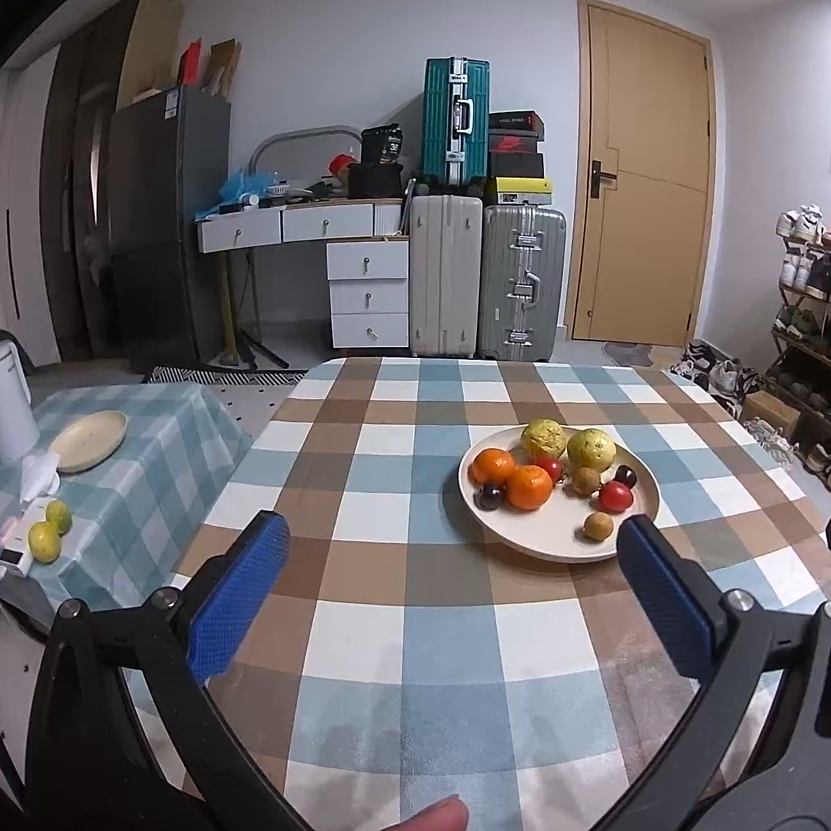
Q1. Is the large orange at (527, 489) under 2cm wide? True or false?
A1. false

Q2. In which direction, left or right, would the cream plate at (549, 532) need to slide to be horizontally centred in this wrist-camera image?
A2. left

